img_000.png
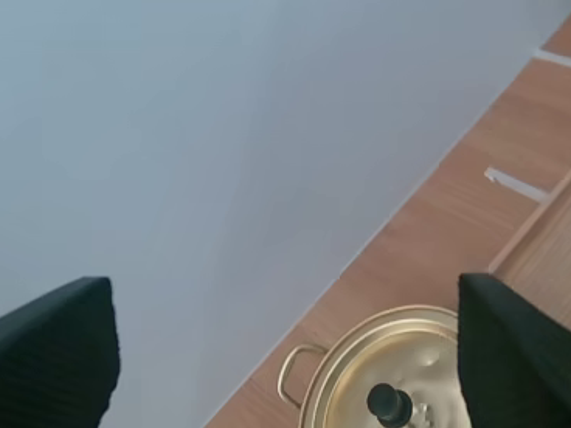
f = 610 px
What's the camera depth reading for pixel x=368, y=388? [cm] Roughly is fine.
47
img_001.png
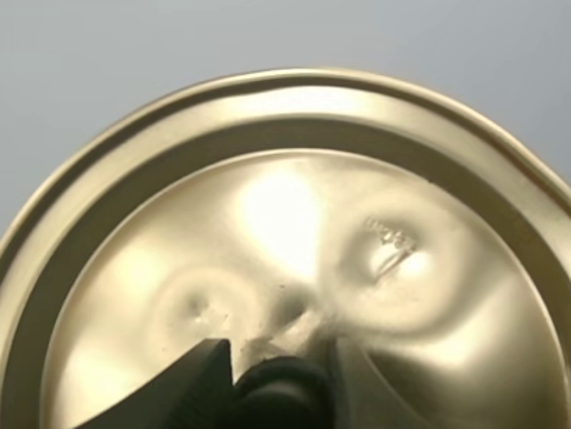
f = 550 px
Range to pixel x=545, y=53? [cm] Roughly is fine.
36
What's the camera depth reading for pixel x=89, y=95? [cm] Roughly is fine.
39
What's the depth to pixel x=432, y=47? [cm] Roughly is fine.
37
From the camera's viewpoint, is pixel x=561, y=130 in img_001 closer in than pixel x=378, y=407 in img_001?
No
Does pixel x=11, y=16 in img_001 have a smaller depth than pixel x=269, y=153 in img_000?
Yes
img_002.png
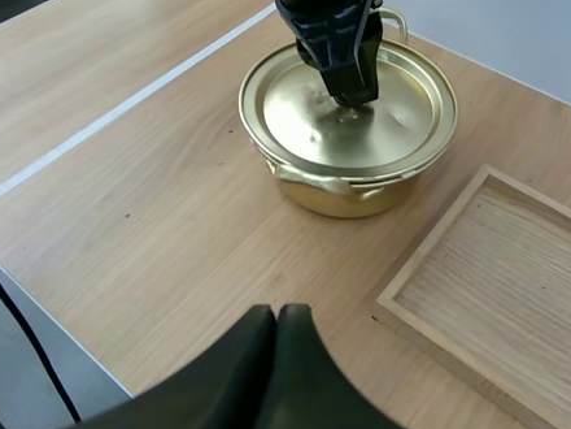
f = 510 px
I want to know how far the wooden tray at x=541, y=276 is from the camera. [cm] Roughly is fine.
36
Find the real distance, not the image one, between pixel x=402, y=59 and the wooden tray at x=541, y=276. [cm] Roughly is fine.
21
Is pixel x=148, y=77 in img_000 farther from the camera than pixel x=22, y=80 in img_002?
No
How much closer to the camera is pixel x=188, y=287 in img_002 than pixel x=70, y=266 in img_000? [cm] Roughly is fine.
11
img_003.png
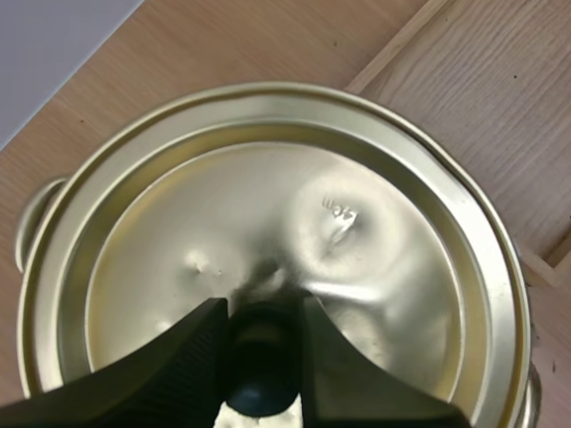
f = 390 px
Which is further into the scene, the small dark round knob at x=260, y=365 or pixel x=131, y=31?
pixel x=131, y=31
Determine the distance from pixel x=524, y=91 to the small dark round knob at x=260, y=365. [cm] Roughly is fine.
22
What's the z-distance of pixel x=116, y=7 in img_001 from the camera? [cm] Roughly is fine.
38
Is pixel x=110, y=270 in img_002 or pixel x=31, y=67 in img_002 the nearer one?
pixel x=110, y=270 in img_002
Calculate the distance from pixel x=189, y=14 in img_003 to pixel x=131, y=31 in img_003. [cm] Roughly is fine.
4
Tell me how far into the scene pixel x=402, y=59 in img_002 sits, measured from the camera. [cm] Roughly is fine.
41
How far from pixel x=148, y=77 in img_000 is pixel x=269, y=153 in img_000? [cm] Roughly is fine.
13
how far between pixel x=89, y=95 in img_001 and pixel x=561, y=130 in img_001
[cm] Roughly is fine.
33
